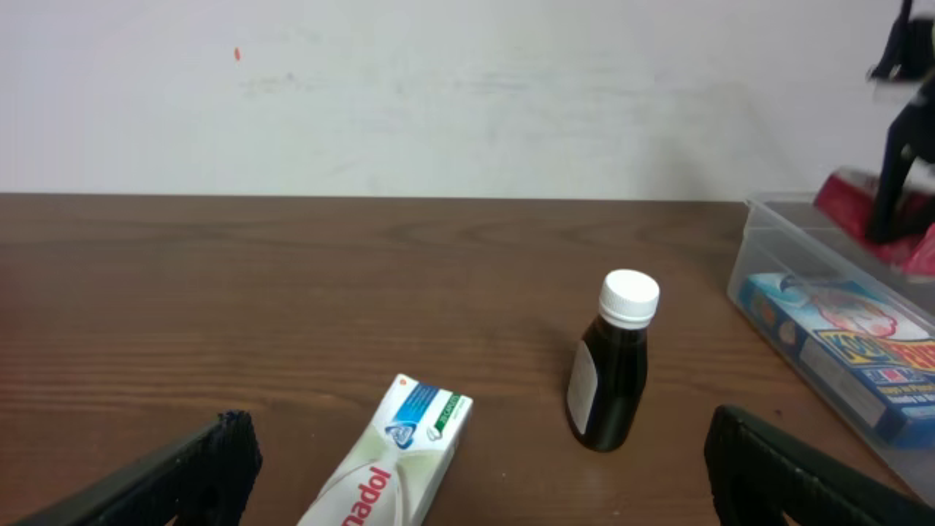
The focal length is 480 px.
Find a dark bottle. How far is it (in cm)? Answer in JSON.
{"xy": [608, 371], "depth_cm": 26.5}
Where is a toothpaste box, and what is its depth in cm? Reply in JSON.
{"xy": [382, 487], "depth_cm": 23.4}
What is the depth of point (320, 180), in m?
0.603
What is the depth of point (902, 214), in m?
0.296
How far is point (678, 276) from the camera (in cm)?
48.0
